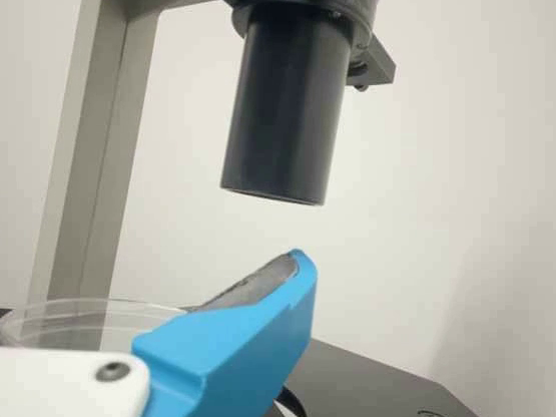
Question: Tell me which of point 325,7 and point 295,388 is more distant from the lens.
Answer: Point 295,388.

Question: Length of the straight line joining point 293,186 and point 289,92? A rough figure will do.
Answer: 3cm.

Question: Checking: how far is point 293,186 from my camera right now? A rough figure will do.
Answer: 13cm.

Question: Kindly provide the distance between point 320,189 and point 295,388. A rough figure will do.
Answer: 10cm.

